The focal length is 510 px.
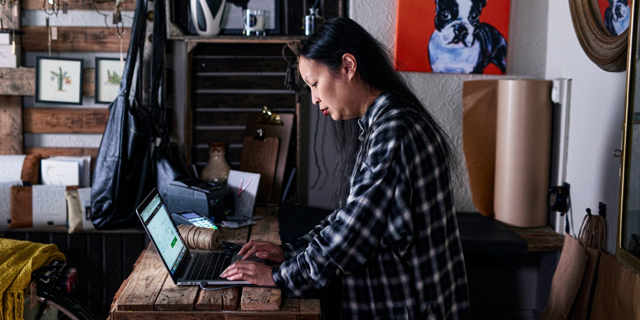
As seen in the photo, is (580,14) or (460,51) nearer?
(580,14)

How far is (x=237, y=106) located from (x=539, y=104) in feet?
5.51

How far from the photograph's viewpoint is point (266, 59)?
10.0 ft

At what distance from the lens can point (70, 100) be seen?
3.01m

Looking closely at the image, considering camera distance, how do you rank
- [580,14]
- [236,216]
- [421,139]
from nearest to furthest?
[421,139]
[580,14]
[236,216]

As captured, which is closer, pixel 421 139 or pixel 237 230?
pixel 421 139

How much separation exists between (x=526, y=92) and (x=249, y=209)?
60.5 inches

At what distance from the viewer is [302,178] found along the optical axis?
310cm

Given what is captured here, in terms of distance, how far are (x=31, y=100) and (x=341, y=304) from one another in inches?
97.6

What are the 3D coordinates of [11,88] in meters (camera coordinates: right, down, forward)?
(-1.76, -0.41, 2.94)

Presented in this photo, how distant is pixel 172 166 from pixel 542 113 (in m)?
1.91

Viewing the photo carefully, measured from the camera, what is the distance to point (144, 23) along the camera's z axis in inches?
108

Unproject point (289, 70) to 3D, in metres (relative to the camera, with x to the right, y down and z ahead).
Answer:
(-0.17, -0.51, 2.93)

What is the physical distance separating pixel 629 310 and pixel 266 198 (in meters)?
1.95

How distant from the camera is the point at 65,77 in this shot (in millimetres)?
2980

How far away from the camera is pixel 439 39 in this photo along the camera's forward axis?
2.75m

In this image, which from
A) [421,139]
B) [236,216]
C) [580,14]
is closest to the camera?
[421,139]

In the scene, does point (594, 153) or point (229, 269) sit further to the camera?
point (594, 153)

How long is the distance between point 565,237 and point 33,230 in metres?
2.64

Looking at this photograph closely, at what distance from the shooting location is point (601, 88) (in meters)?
2.13

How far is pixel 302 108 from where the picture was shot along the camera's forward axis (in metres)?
3.04

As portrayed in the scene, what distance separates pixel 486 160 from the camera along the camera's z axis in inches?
109

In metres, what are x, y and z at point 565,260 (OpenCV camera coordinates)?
(0.99, 0.41, 2.08)
